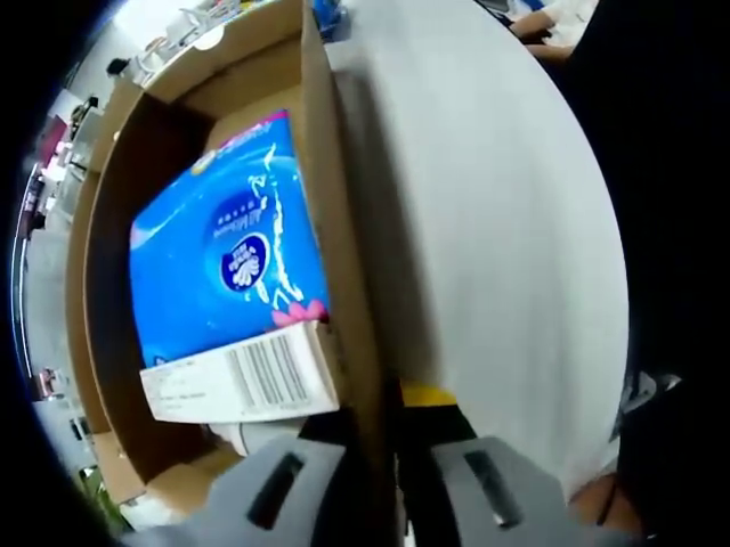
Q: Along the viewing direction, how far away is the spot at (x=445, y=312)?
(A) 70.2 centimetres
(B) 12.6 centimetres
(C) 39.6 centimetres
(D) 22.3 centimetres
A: (B)
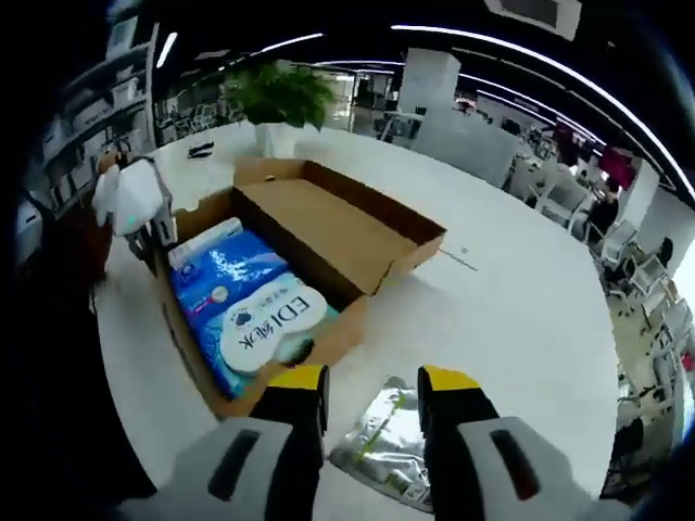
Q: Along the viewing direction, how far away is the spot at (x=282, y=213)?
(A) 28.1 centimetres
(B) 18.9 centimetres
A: (A)
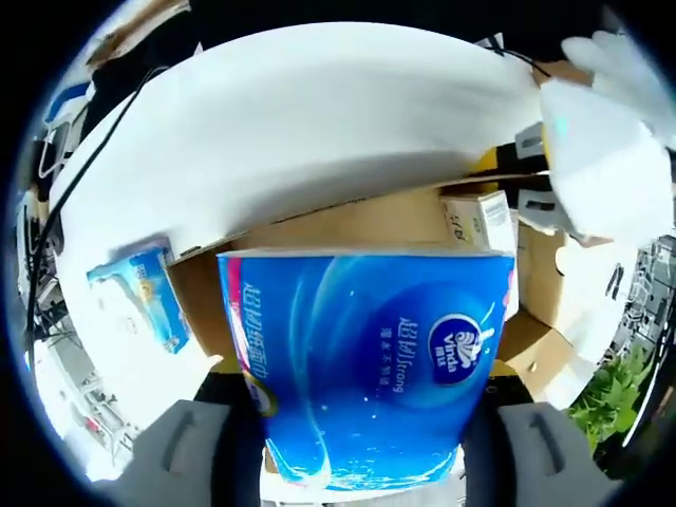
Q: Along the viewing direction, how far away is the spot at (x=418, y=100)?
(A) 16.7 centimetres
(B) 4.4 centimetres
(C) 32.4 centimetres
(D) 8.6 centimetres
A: (A)
